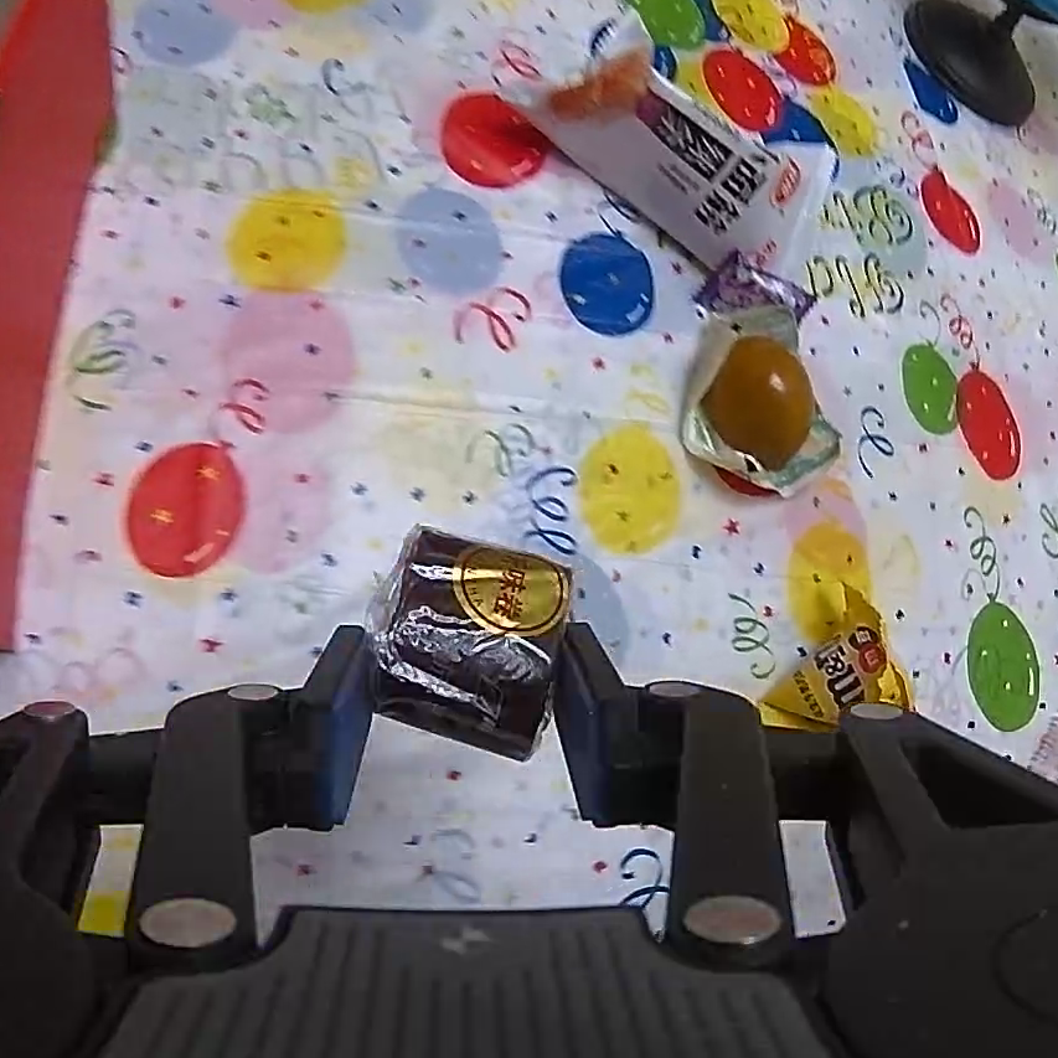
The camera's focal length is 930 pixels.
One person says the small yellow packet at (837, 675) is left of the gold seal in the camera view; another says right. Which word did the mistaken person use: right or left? left
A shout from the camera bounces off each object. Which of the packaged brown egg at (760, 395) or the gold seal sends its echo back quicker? the gold seal
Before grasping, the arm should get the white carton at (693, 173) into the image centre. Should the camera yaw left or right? right
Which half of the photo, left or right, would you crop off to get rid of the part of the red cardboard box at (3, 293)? left
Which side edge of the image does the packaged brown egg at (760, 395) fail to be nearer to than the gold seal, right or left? left
